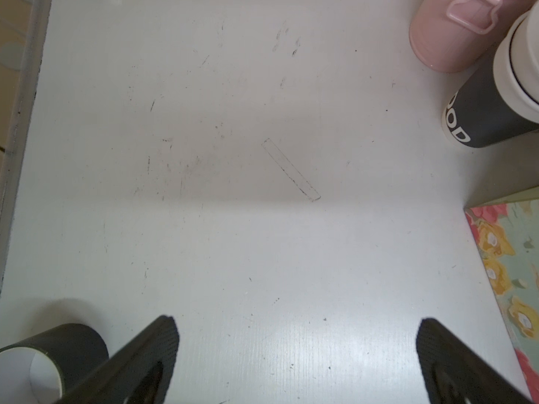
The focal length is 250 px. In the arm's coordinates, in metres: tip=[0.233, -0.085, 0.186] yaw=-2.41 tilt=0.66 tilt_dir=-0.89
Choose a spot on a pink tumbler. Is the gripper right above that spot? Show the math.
Pink tumbler: pixel (475, 3)
Where the gripper would land: (290, 274)
Gap right in the picture ≈ 0.161 m
Gap up in the picture ≈ 0.227 m
Picture right, in the arm's axes = (cos(yaw), sin(yaw)) = (cos(-2.41), sin(-2.41)) = (-0.744, -0.668)
Picture up, in the arm's axes = (-sin(yaw), cos(yaw)) = (0.668, -0.744)
Move = gap right × picture right + gap up × picture up = 0.161 × (-0.744, -0.668) + 0.227 × (0.668, -0.744) = (0.032, -0.276) m
Goal = tip + move = (0.233, -0.085) + (0.032, -0.276) = (0.265, -0.361) m
Distance to move = √(0.032² + (-0.276)²) = 0.278 m
Lined up (within 0.02 m)? 0.278 ≥ 0.02, so no
